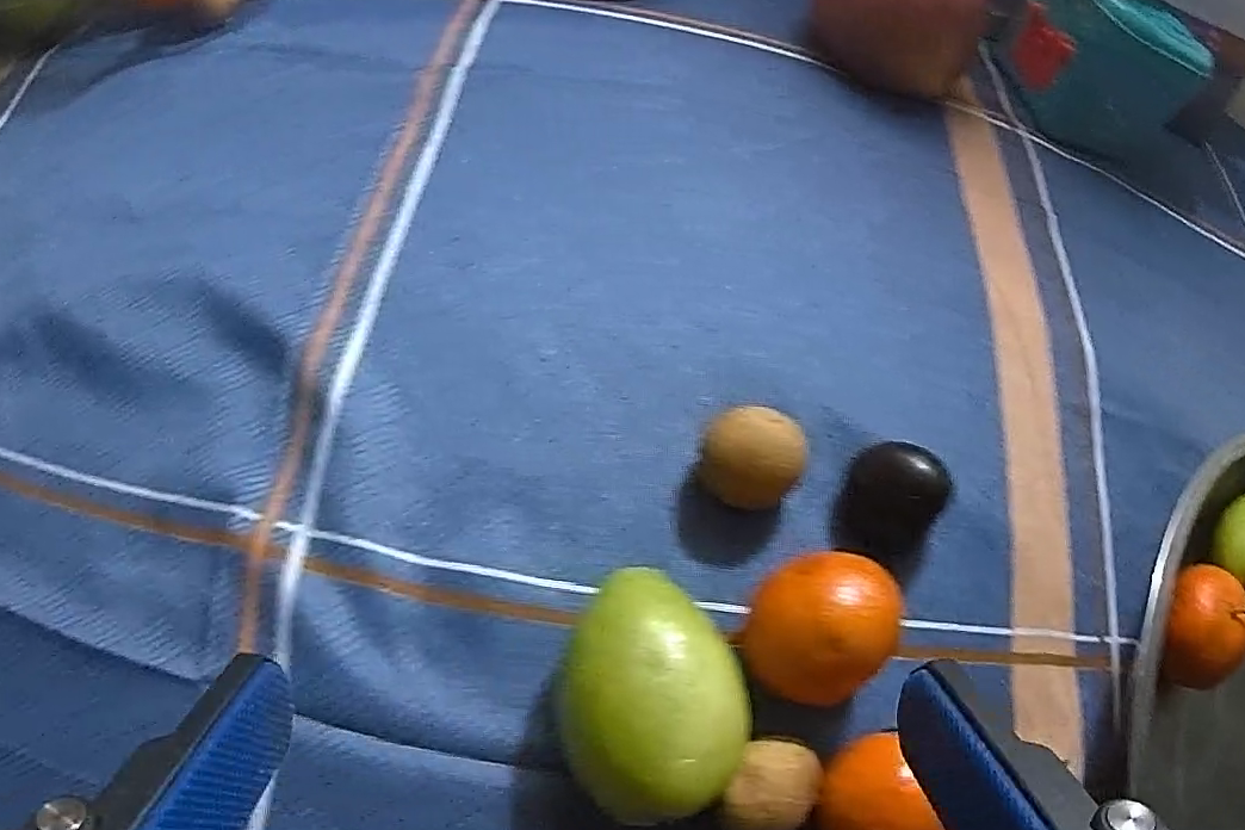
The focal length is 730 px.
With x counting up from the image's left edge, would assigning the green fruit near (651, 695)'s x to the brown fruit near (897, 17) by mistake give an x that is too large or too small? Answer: too small
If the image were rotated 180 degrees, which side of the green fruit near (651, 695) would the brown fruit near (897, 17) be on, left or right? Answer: left
